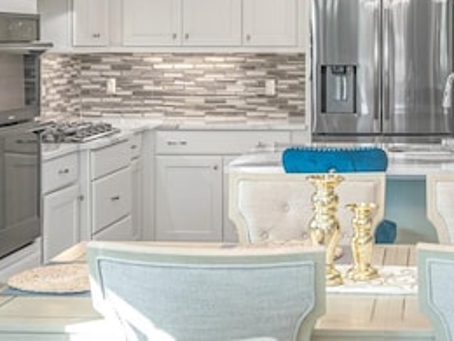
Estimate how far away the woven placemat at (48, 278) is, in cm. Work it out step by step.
Edge pixels: (6, 282), (89, 278)
Physical span: about 22.4 cm
Span in pixels = sqrt((89 - 6)^2 + (282 - 278)^2) = 83 px
Focal length: about 1150 px
Distance from the camera = focal length * physical span / span in pixels = 1150 * 22.4 / 83 = 310.4 cm
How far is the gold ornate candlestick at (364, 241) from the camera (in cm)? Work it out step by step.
Edge pixels: (362, 202), (363, 281)
Physical span: about 21.7 cm
Span in pixels = sqrt((363 - 362)^2 + (281 - 202)^2) = 79 px
Distance from the camera = focal length * physical span / span in pixels = 1150 * 21.7 / 79 = 315.9 cm
